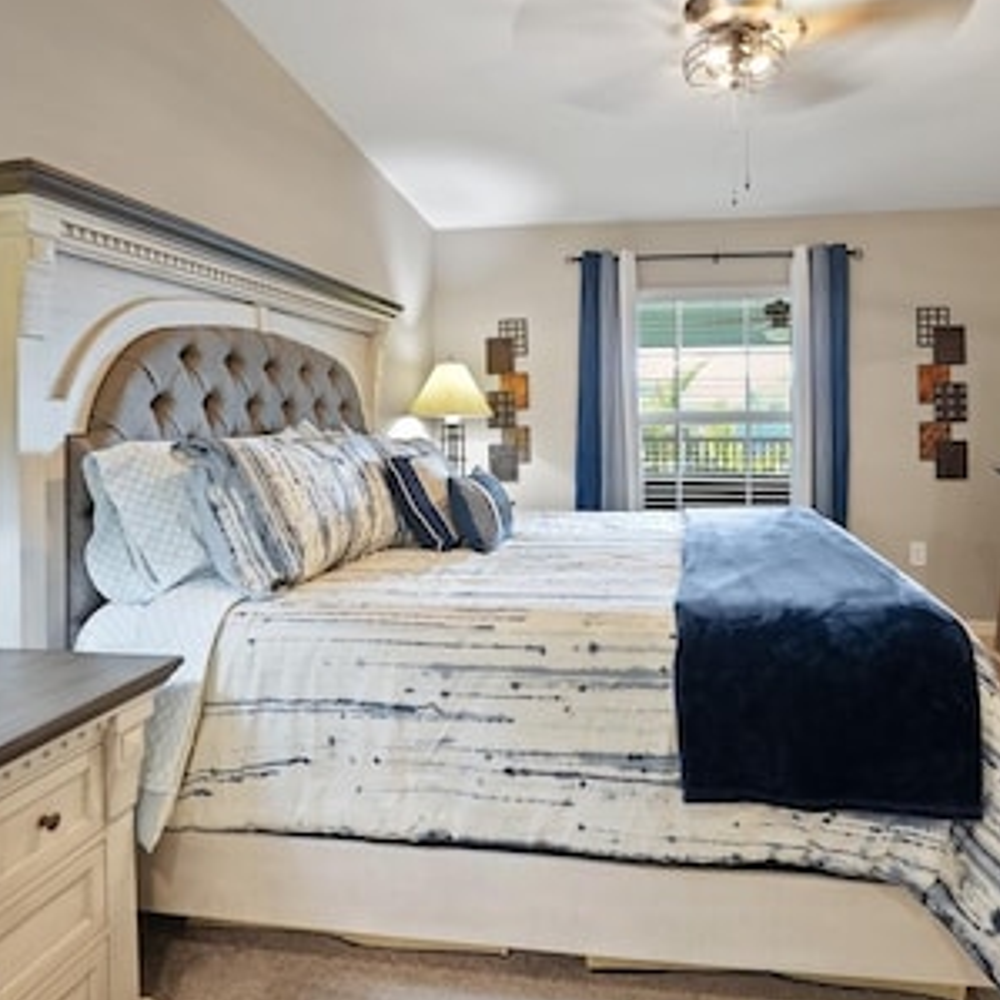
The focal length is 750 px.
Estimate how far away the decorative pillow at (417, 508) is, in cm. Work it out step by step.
Edge pixels: (412, 453), (430, 551)
Actual size ≈ 32.5 cm
Apparent size = sqrt((430 - 412)^2 + (551 - 453)^2) = 100 px
Depth = focal length * actual size / apparent size = 750 * 32.5 / 100 = 243.8 cm
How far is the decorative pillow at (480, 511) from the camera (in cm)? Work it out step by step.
Edge pixels: (480, 470), (480, 553)
Actual size ≈ 27.3 cm
Apparent size = 553 - 470 = 83 px
Depth = focal length * actual size / apparent size = 750 * 27.3 / 83 = 246.7 cm
